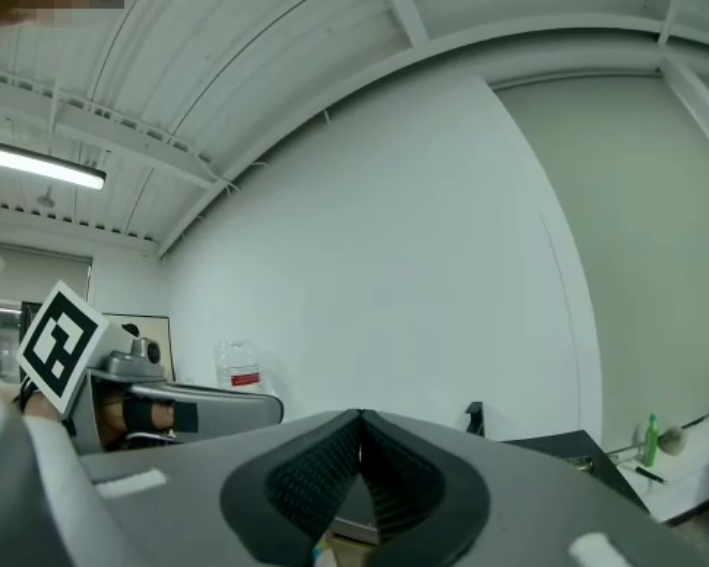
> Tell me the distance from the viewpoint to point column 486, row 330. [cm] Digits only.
73.8
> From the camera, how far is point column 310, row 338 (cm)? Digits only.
116.3
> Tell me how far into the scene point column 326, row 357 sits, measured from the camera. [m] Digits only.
1.091
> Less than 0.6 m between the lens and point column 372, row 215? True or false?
false
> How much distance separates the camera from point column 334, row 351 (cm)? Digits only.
107.1
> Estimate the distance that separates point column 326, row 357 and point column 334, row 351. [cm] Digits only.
5.9
